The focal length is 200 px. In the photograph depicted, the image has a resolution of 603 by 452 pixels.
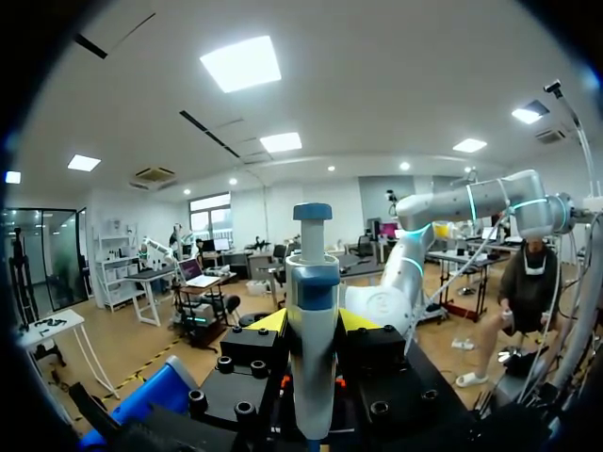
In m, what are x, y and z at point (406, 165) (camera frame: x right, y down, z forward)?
(2.353, -1.741, 4.334)

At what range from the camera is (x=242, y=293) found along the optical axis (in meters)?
3.83

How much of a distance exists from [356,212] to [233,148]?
3620 mm

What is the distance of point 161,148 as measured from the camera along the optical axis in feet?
7.03

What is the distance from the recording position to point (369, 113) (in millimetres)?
2242

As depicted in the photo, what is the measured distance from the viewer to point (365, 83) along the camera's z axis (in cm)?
159.9

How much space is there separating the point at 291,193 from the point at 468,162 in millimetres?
4922

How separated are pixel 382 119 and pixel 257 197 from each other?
12.844 ft

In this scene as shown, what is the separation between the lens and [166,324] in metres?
2.18

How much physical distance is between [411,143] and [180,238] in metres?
4.36

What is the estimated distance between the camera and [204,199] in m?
5.42

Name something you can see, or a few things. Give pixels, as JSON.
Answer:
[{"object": "grey-and-blue pipette", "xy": [313, 283]}]

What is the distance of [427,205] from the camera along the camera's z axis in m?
0.51

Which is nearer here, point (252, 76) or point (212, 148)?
point (252, 76)

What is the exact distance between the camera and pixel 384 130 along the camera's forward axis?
2.73 m

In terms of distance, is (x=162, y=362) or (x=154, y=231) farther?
(x=154, y=231)

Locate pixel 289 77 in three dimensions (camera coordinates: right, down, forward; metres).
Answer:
(-0.207, -1.524, 1.478)
